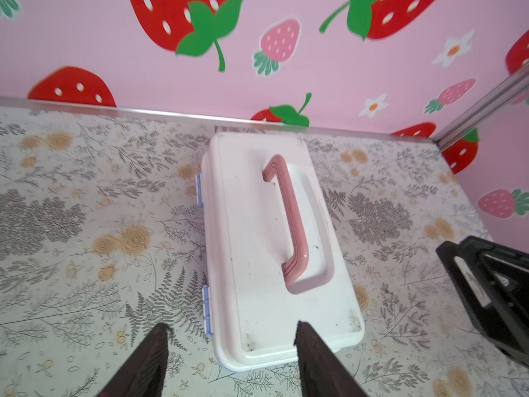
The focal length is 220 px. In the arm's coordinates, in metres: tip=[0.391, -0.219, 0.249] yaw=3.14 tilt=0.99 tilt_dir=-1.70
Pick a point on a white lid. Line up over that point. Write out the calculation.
White lid: at (252, 239)
Where the gripper would land: (197, 341)
Offset right in the picture ≈ 0.045 m
Offset up in the picture ≈ 0.087 m
Picture right, in the arm's axes = (cos(yaw), sin(yaw)) = (cos(3.14), sin(3.14)) = (-1.000, 0.002)
Picture up, in the arm's axes = (-sin(yaw), cos(yaw)) = (-0.002, -1.000)
Move = offset right × picture right + offset up × picture up = 0.045 × (-1.000, 0.002) + 0.087 × (-0.002, -1.000) = (-0.045, -0.087) m
Target = tip + move = (0.391, -0.219) + (-0.045, -0.087) = (0.346, -0.306) m
Distance to move = √((-0.045)² + (-0.087)²) = 0.098 m
Lined up before moving (within 0.02 m)? 0.098 ≥ 0.02, so no
